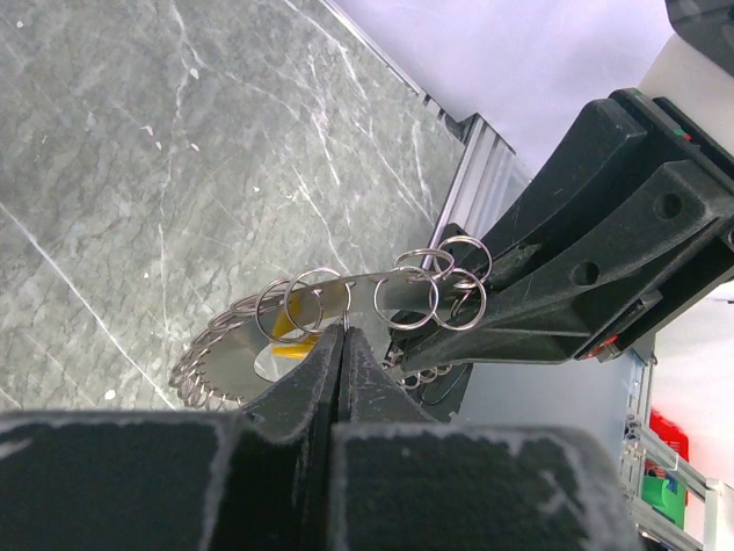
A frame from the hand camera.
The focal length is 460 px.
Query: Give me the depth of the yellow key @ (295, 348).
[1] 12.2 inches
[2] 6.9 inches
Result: [2] 6.9 inches
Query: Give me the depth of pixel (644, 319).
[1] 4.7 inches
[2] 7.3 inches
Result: [2] 7.3 inches
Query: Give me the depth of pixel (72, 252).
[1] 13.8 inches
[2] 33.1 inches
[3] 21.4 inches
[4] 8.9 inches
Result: [1] 13.8 inches
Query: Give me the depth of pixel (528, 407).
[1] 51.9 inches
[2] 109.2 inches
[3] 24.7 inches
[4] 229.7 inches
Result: [3] 24.7 inches
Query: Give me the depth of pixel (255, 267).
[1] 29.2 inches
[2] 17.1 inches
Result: [2] 17.1 inches
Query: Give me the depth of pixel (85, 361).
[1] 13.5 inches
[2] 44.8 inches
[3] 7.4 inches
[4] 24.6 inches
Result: [1] 13.5 inches
